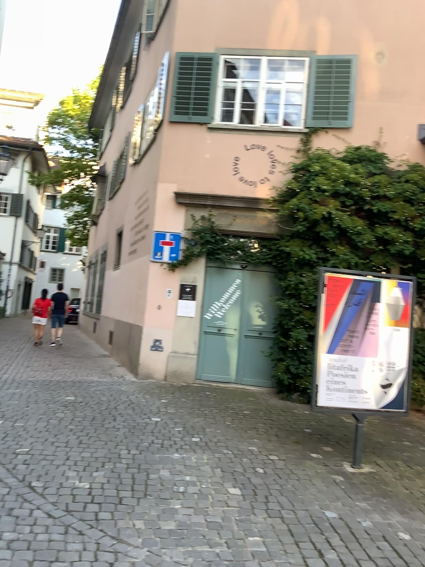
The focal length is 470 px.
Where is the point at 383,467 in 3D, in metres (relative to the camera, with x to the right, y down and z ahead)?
(1.66, 1.84, 4.56)

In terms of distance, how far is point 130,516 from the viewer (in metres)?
3.13

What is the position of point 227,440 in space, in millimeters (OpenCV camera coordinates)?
(171, 1708, 4930)

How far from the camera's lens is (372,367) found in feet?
15.4

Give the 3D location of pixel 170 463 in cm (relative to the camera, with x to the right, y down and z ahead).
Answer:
(-36, 164, 416)

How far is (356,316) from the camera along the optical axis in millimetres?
4730

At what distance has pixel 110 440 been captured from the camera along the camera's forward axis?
4.55 meters

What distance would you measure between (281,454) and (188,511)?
1654mm

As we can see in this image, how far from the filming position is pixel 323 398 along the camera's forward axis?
4629 mm

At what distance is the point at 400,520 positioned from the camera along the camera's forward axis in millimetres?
3504

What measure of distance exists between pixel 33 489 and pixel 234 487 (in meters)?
1.53

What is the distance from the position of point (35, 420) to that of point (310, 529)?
2998 mm

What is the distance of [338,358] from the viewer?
185 inches

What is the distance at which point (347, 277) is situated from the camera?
4.76 metres

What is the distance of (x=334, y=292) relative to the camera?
186 inches
